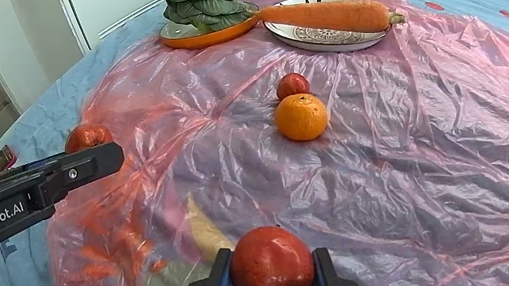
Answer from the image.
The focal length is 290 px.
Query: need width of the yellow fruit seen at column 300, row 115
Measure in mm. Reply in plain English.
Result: For the yellow fruit seen at column 300, row 115, the width is 45 mm.
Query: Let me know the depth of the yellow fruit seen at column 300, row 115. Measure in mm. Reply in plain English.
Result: The distance between the camera and the yellow fruit seen at column 300, row 115 comes out to 239 mm.
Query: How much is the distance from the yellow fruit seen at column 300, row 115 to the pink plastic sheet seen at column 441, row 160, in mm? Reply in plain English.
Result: The estimated distance from the pink plastic sheet seen at column 441, row 160 to the yellow fruit seen at column 300, row 115 is 125 mm.
